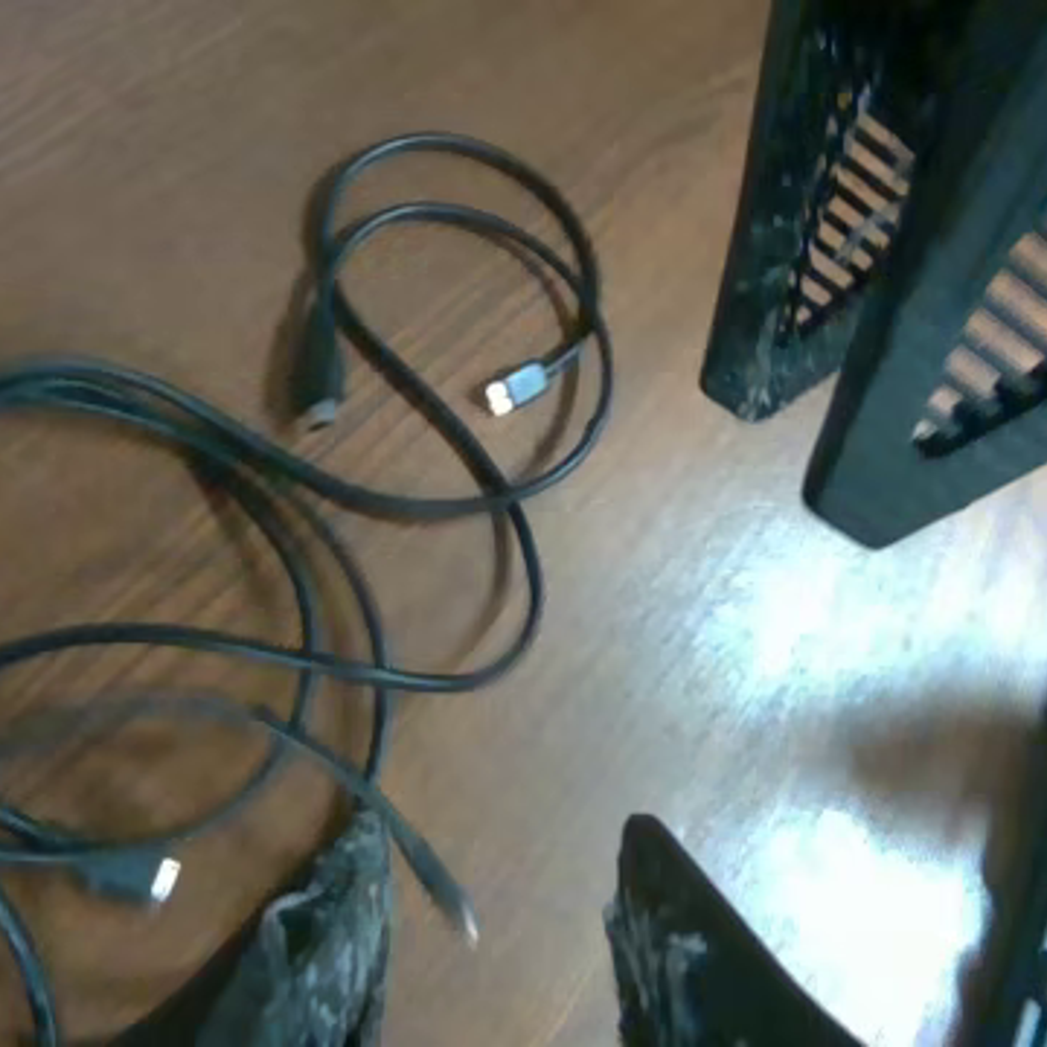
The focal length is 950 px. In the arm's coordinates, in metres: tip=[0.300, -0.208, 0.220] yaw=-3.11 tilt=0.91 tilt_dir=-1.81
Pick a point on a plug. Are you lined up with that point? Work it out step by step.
Plug: pixel (129, 876)
Going straight down, the gripper lands at: (276, 906)
Offset right in the image: about -0.044 m
Offset up in the image: about 0.007 m
Image right, in the arm's axes = (cos(yaw), sin(yaw)) = (cos(-3.11), sin(-3.11)) = (-1.000, -0.032)
Image up, in the arm's axes = (-sin(yaw), cos(yaw)) = (0.032, -1.000)
Move = offset right * image right + offset up * image up = -0.044 * (-1.000, -0.032) + 0.007 * (0.032, -1.000) = (0.044, -0.006) m
New position = tip + move = (0.300, -0.208) + (0.044, -0.006) = (0.344, -0.214) m
Length of the move = sqrt(0.044^2 + (-0.006)^2) = 0.044 m
Lined up (within 0.02 m)? 0.044 >= 0.02, so no
